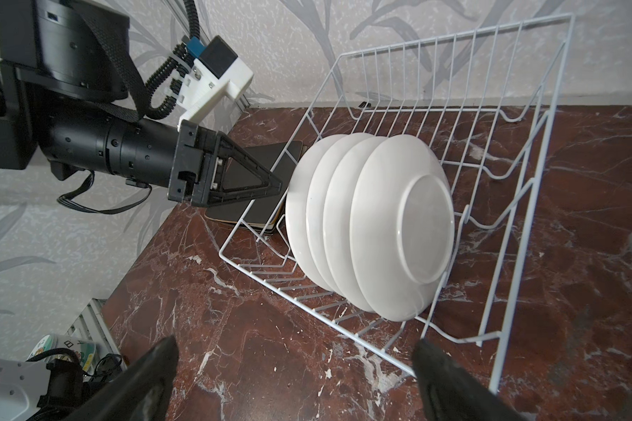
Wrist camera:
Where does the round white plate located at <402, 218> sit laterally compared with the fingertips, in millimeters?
Probably 110 millimeters right.

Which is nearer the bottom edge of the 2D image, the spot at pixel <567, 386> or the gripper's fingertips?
The spot at pixel <567, 386> is nearer the bottom of the 2D image than the gripper's fingertips.

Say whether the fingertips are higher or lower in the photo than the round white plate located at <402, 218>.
The fingertips are lower in the photo.

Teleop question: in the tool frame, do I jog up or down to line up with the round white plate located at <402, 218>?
It's down.

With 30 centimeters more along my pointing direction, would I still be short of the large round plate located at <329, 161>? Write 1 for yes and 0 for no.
0

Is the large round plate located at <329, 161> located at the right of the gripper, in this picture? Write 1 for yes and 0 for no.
1

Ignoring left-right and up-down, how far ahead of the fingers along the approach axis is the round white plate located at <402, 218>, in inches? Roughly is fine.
Close to 6 inches.

